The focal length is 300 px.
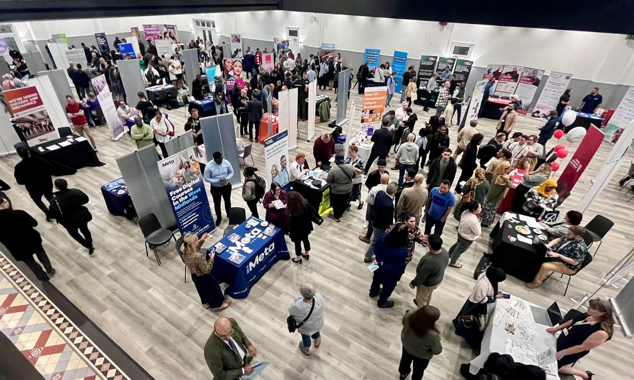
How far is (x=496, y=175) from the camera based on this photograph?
597cm

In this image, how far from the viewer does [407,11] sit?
5309mm

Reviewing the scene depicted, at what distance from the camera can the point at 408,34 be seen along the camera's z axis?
15.7 m

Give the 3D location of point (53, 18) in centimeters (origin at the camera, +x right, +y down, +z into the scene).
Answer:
(-224, -145, 251)

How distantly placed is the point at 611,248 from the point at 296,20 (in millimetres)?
18487

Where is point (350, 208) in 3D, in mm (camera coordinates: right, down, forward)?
(758, 444, 6877)

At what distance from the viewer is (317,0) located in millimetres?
6292

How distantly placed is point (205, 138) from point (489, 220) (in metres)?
6.28

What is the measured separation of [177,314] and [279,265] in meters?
1.78

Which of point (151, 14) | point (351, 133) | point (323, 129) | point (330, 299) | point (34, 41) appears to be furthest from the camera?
point (34, 41)

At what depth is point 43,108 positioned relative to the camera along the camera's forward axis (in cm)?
789

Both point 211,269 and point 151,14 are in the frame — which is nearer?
point 151,14

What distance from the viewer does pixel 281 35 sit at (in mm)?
19547

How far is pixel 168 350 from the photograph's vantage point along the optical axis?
3.83m

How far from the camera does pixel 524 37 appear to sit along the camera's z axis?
13.3 metres

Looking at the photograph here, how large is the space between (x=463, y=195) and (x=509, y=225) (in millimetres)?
963

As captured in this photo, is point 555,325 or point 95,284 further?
point 95,284

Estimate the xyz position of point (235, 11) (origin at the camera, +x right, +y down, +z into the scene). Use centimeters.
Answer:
(-121, -260, 444)

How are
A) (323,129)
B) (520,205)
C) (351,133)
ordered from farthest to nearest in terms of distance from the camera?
(323,129)
(351,133)
(520,205)

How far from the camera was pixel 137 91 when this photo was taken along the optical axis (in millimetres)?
11113

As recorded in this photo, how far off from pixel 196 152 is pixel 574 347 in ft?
24.0

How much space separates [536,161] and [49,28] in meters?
24.4

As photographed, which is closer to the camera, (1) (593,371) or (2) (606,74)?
(1) (593,371)
